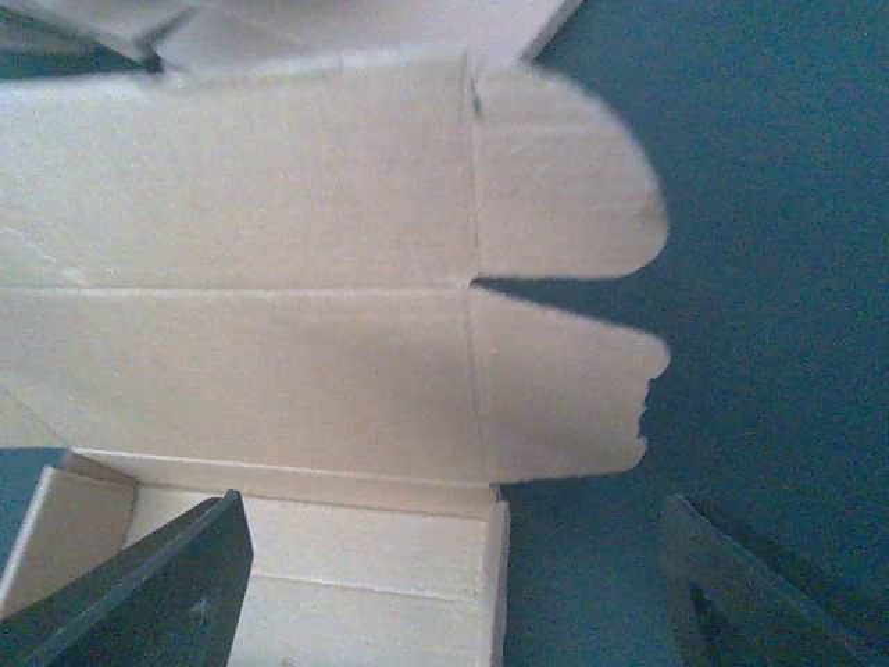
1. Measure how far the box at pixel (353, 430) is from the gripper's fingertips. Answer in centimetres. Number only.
8.9
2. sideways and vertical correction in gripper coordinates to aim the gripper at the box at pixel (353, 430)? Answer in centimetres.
left: 3.2; down: 3.5
